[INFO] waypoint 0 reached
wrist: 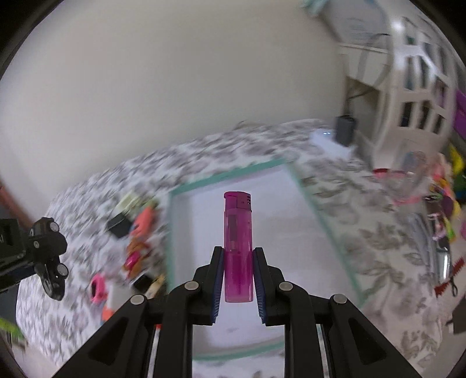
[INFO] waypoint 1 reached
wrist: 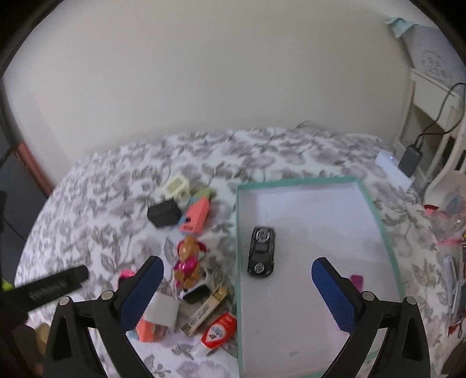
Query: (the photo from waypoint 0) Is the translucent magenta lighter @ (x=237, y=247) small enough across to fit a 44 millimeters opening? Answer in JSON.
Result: {"answer": true}
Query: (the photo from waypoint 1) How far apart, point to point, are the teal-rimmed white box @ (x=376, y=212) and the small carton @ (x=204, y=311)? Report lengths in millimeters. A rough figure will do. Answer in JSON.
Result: {"answer_mm": 298}
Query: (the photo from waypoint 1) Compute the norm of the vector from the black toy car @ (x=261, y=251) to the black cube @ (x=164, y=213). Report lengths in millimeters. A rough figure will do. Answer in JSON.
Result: {"answer_mm": 165}
